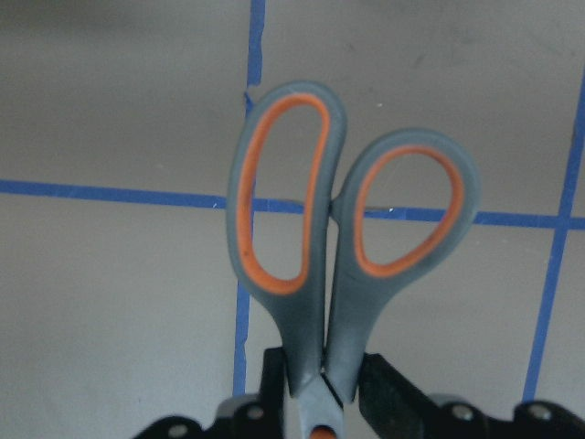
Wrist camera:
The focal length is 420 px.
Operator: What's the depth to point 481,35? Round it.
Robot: That's 30 centimeters.
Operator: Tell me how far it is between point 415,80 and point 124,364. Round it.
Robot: Around 31 centimeters.
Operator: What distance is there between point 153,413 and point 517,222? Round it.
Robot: Straight line: 33 centimeters.
